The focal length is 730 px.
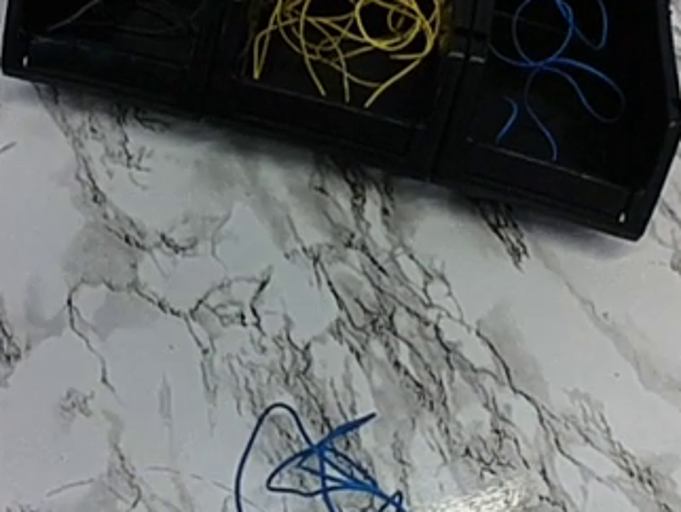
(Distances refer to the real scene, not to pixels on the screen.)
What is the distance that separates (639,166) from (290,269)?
0.20 m

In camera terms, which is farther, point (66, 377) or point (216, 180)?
point (216, 180)

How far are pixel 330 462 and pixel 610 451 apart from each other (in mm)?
142

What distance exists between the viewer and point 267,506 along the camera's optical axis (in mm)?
311

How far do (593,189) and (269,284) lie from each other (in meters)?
0.17

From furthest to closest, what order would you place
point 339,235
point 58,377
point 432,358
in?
point 339,235 > point 432,358 > point 58,377

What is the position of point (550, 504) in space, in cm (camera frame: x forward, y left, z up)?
(32.8, -10.1, -12.0)

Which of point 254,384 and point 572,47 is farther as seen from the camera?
point 572,47

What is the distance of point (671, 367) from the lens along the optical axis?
1.214 feet

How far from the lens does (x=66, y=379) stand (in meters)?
0.32

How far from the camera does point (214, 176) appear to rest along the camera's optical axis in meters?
0.38

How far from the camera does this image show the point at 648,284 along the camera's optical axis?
1.287ft

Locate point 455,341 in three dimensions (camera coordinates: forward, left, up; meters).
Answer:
(0.360, -0.057, -0.043)

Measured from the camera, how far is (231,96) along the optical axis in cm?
36.1

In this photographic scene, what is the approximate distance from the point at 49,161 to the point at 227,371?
15.2cm

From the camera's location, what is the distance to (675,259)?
1.321ft

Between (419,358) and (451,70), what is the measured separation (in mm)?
141

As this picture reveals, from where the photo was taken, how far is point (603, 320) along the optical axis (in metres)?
0.38

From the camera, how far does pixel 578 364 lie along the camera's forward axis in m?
0.36

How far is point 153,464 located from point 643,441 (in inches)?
9.58

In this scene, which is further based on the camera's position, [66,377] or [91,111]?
[91,111]

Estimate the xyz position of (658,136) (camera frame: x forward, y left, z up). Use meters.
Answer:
(0.356, -0.168, 0.062)

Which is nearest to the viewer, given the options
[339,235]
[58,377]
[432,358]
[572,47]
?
[58,377]
